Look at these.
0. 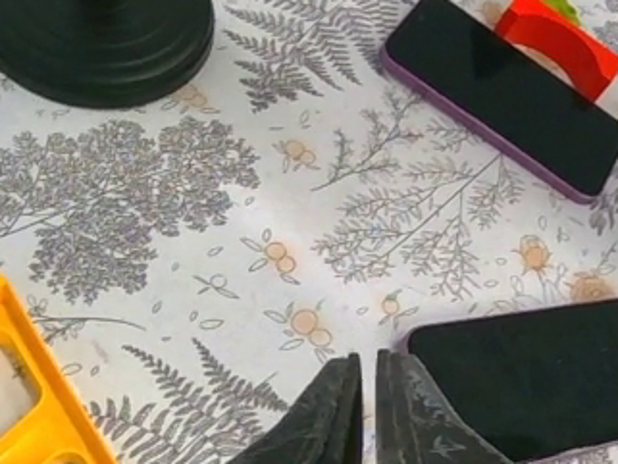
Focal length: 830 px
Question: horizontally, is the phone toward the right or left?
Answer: right

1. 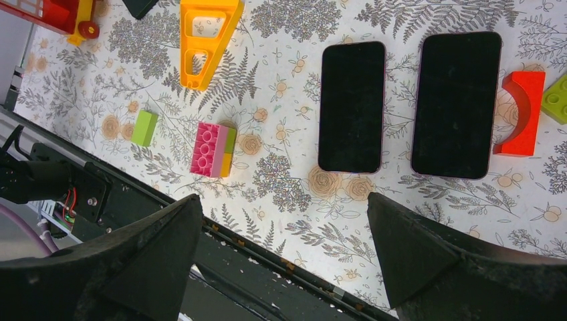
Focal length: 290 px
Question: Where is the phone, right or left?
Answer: right

